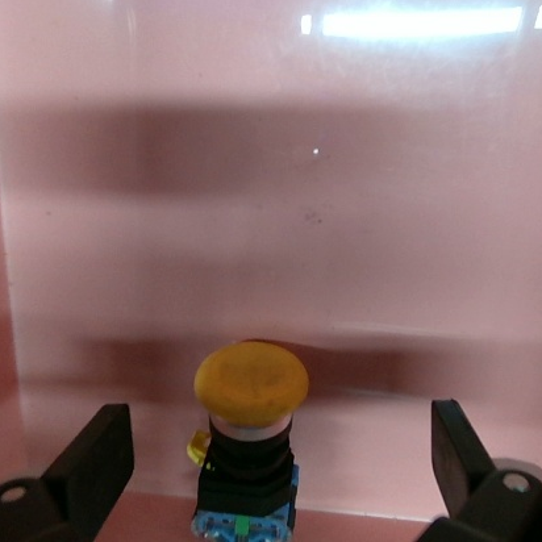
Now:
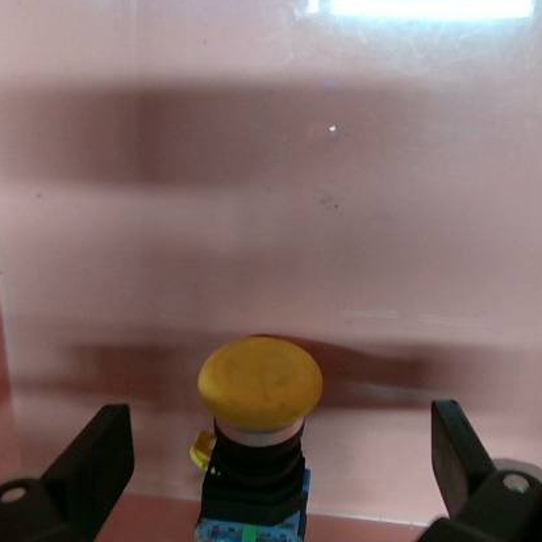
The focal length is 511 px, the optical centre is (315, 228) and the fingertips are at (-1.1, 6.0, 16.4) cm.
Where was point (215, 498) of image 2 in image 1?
[210, 490]
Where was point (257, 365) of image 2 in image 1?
[248, 366]
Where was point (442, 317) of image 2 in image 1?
[418, 320]
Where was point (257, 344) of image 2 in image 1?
[248, 347]
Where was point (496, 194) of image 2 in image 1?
[463, 208]
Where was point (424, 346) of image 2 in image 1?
[403, 345]
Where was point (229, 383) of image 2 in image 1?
[223, 383]
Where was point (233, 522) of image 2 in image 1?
[227, 514]
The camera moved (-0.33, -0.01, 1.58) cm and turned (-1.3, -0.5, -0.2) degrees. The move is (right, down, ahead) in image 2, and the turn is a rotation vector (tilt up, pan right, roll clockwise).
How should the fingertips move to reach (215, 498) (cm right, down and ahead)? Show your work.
Match in image 1: (210, 490)
Lens distortion: small
Corrected for the turn = (210, 490) rotated by (1.3, 0.5, 0.2) degrees = (215, 475)
Shift in y = 475 - 498 = -23 px
Pixels from centre = 475 - 228 = 247 px
Depth = (focal length · move down - pixels from centre · move ahead) / shift = (511 · (-0.01) - 247 · 1.58) / (-23) = (-5.11 - 390.26) / (-23) = -395.37 / (-23) = 17.2 cm
Right of the camera = (x - centre x) · depth / focal length = (215 - 315) · 17.2 / 511 = -3.4 cm
Down from the camera = (y - centre y) · depth / focal length = (498 - 228) · 17.2 / 511 = 9.1 cm
From the fingertips = (right, down, depth) - fingertips = (-3.4, 9.1, 17.2) - (-1.1, 6.0, 16.4) = (-2.3, 3.1, 0.8) cm
Between the fingers? no
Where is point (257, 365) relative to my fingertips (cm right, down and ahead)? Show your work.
Match in image 1: (248, 366)
Lens distortion: small
Corrected for the turn = (248, 366) rotated by (1.3, 0.5, 0.2) degrees = (252, 353)
Shift in y = 353 - 365 = -12 px
Pixels from centre = 353 - 228 = 125 px
Depth = (focal length · move down - pixels from centre · move ahead) / shift = (511 · (-0.01) - 125 · 1.58) / (-12) = (-5.11 - 197.5) / (-12) = -202.61 / (-12) = 16.9 cm
Right of the camera = (x - centre x) · depth / focal length = (257 - 315) · 16.9 / 511 = -1.9 cm
Down from the camera = (y - centre y) · depth / focal length = (365 - 228) · 16.9 / 511 = 4.5 cm
From the fingertips = (right, down, depth) - fingertips = (-1.9, 4.5, 16.9) - (-1.1, 6.0, 16.4) = (-0.8, -1.5, 0.5) cm
Between the fingers? maybe
